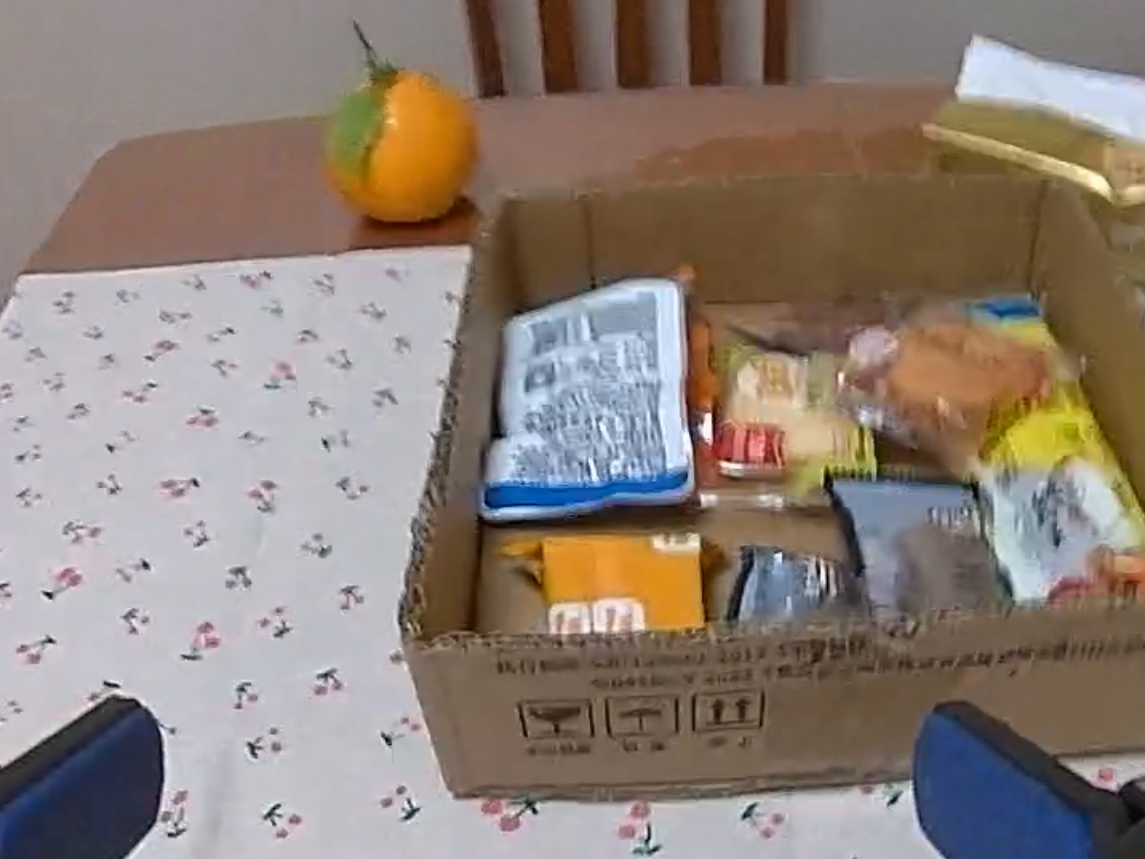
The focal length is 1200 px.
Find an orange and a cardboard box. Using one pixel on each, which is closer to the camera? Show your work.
Orange: at (395, 146), depth ≈ 60.1 cm
Cardboard box: at (725, 709), depth ≈ 32.8 cm
Compare the depths: 32.8 < 60.1
Answer: cardboard box
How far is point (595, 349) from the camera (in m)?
0.46
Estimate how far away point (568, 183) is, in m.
0.66
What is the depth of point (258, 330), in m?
0.58
